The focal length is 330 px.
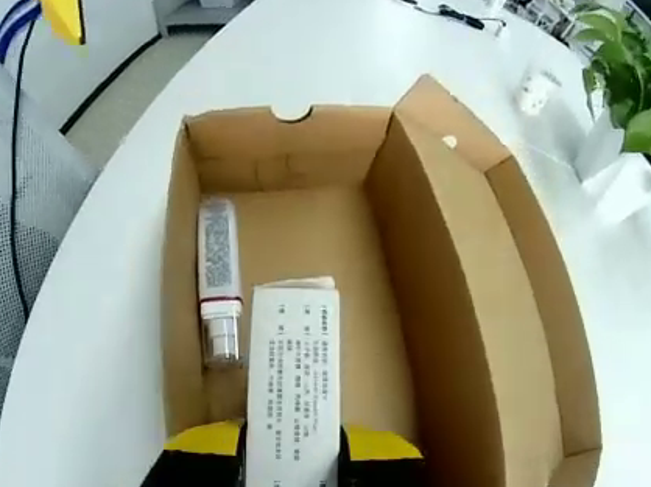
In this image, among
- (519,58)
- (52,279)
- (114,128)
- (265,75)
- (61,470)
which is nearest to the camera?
(61,470)

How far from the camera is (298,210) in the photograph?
0.274 m

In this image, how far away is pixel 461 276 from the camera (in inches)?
6.79

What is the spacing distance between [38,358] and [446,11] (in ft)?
3.377

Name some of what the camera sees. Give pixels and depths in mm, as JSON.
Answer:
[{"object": "open box", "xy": [463, 229], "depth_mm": 197}, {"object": "tube", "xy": [220, 279], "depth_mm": 205}, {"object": "white pack", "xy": [293, 408], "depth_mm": 84}]

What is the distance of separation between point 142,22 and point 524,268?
237.6 centimetres

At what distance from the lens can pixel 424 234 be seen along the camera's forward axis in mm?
208

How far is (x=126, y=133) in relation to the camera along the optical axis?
1327mm

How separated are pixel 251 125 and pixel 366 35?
42.2cm

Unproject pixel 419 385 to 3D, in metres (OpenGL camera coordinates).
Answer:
(0.069, -0.098, -0.211)

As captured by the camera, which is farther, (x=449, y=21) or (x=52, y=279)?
(x=449, y=21)

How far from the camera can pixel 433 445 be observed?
18.3 centimetres

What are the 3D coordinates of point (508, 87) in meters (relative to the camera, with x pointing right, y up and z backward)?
(0.349, 0.297, -0.500)

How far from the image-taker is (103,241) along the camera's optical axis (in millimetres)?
237

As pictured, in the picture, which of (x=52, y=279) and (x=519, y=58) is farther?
(x=519, y=58)

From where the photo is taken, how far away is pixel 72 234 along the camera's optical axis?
23.5cm

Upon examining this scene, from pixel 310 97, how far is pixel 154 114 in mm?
184

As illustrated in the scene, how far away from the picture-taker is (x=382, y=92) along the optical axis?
39.6 cm
